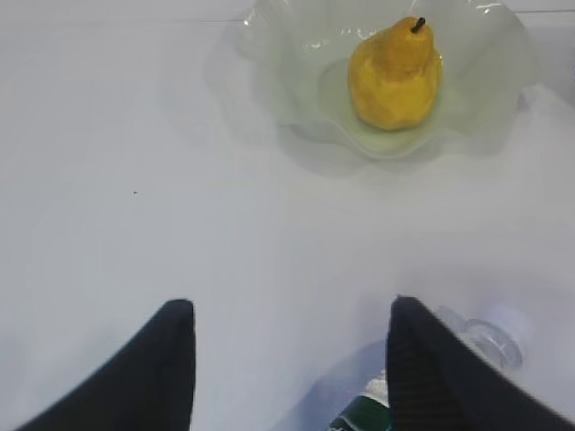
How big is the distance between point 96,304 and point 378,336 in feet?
0.551

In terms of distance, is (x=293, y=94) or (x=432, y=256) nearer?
(x=432, y=256)

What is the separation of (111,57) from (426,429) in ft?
1.421

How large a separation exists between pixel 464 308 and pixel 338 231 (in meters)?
0.091

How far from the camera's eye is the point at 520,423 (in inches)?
2.97

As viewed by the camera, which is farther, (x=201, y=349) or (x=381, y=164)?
(x=381, y=164)

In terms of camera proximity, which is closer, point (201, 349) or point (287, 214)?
point (201, 349)

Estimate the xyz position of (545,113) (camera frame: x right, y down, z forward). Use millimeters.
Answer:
(204, -81, 447)

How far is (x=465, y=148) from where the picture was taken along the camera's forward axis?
0.423 meters

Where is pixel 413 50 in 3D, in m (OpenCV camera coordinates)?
(0.082, -0.107, 0.364)

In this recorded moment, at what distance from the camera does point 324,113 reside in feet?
1.433

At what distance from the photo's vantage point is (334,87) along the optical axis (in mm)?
451

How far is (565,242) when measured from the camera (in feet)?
1.243

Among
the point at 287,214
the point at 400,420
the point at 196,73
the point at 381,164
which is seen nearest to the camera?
the point at 400,420

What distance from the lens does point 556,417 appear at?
0.078m

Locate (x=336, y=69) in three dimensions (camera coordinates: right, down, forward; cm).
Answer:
(4.1, -12.1, 46.2)

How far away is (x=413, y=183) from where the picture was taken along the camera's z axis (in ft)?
1.315

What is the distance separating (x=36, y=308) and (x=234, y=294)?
0.116m

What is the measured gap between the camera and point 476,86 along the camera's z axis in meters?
0.433

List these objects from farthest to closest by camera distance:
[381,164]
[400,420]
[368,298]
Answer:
1. [381,164]
2. [368,298]
3. [400,420]

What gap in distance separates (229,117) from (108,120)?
0.091 metres

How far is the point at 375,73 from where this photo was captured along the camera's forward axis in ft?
1.272

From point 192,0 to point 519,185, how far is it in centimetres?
32.3
